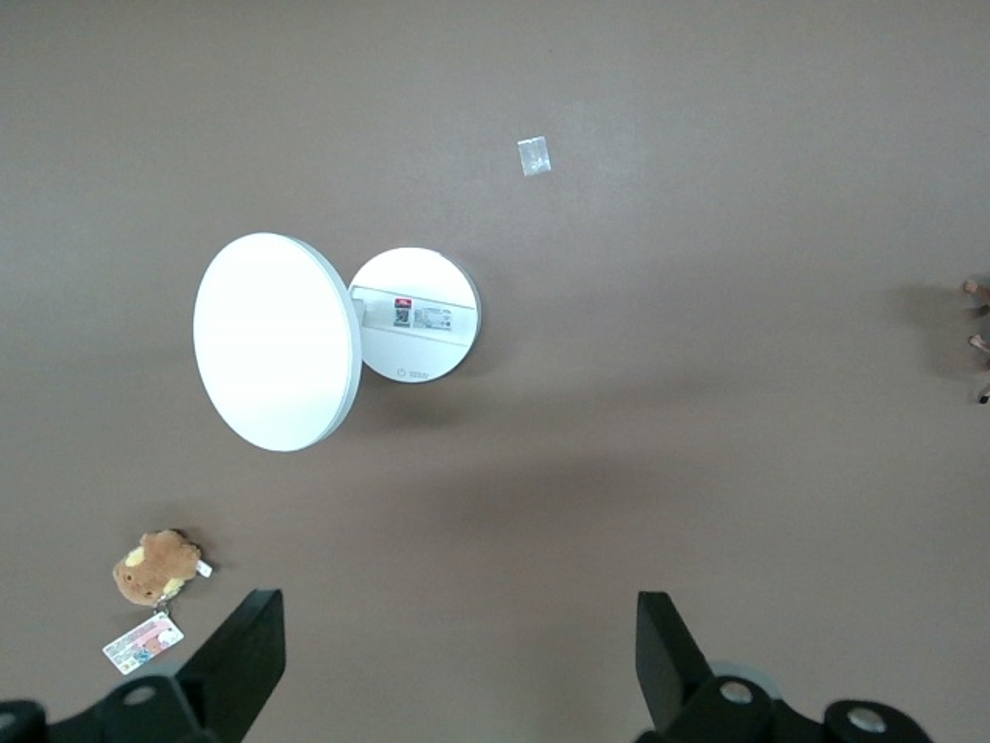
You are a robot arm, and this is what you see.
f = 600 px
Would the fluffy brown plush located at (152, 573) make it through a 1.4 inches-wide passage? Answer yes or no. No.
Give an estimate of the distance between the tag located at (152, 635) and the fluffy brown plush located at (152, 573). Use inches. Roughly 3.8 inches in a straight line.
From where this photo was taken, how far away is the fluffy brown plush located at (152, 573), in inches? I'd say 22.9 inches.
